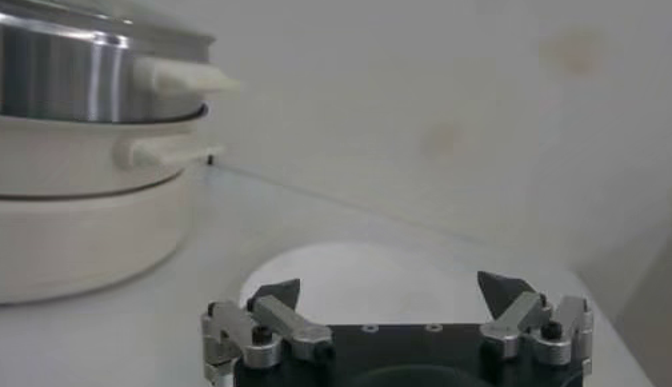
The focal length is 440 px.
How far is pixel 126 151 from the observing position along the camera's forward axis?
0.343 m

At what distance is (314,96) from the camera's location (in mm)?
698

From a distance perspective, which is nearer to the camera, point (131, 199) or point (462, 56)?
point (131, 199)

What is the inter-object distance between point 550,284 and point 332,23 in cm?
49.8

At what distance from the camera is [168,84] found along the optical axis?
329 mm

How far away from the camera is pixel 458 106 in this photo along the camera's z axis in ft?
2.142

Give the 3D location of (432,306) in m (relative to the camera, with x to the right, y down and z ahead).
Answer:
(0.103, 0.119, 0.462)

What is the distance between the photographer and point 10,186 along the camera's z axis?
1.040 feet

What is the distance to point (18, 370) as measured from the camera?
0.987ft

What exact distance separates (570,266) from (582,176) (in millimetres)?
147

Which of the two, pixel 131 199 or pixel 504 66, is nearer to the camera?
pixel 131 199

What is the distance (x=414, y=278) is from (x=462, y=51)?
347 millimetres

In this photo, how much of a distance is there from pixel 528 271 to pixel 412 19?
1.335ft

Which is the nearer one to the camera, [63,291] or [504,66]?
[63,291]

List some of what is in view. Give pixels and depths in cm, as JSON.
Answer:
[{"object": "steamer", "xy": [63, 168], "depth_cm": 32.6}, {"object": "plate", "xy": [382, 279], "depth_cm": 48.9}]

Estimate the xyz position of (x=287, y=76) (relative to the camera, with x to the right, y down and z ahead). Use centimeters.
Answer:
(-7.6, -18.5, 70.1)

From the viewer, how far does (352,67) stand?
67.6cm

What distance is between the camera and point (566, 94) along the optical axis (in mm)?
615
